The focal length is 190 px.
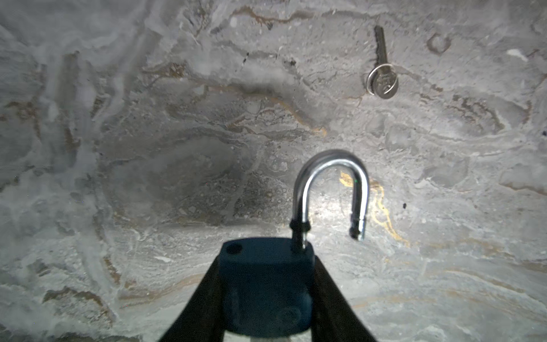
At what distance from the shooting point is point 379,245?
140mm

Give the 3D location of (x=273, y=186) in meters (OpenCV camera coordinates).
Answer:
(0.003, 0.017, 0.130)

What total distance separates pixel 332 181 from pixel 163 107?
0.12 m

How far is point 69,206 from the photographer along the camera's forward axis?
0.13 m

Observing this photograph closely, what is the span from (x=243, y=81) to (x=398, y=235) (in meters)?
0.15

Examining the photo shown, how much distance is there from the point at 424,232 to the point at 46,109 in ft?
0.87

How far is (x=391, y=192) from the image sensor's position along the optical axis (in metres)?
0.13

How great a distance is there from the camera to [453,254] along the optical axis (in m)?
0.14

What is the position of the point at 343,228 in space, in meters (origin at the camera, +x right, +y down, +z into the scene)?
(0.054, 0.046, 0.137)

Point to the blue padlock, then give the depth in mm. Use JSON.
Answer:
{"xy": [268, 287], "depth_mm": 71}

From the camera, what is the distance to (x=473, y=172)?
131 millimetres

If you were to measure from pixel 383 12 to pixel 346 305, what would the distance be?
0.469ft

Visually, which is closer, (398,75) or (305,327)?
(305,327)

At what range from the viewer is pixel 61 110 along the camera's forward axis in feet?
0.39

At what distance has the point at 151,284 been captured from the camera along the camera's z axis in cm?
14.2

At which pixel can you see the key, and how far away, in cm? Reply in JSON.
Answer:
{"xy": [383, 78], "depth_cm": 11.7}

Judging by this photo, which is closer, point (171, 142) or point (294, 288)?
point (294, 288)

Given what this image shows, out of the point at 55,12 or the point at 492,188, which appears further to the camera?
the point at 492,188

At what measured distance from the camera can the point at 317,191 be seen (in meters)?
0.13
